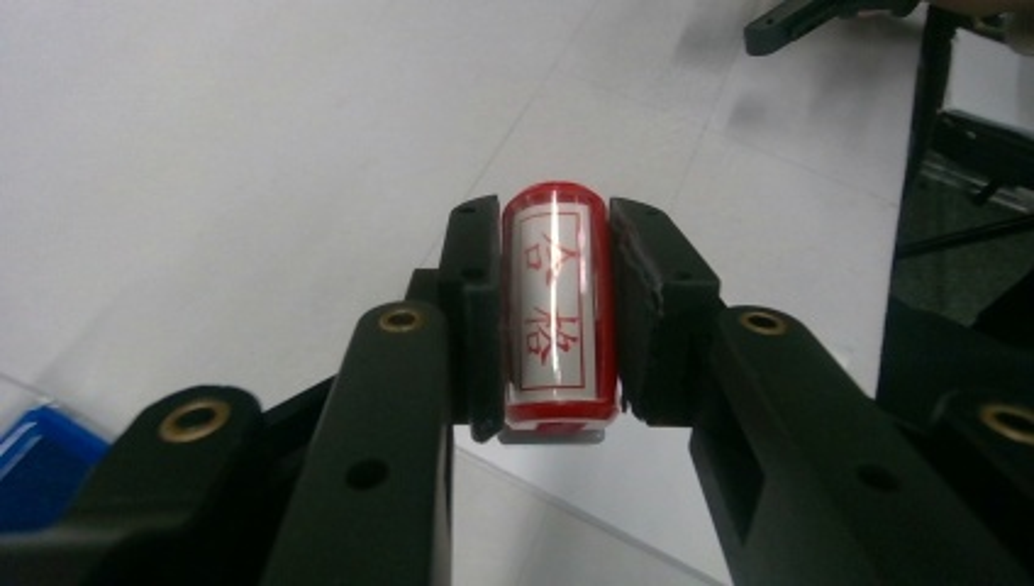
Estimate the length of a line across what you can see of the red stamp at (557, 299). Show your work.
Physical size ≈ 5.2 cm
Endpoints: (557, 181), (557, 440)
Size in the image = 440 − 181 = 259 px
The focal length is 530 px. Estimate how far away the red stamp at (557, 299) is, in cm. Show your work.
Depth = focal length × physical size ÷ size in the image = 530 × 5.2 ÷ 259 = 10.6 cm
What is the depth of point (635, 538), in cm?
19.0
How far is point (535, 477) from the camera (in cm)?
19.6
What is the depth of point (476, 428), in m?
0.09
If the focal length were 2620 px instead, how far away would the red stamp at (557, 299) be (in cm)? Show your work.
Depth = focal length × physical size ÷ size in the image = 2620 × 5.2 ÷ 259 = 52.6 cm
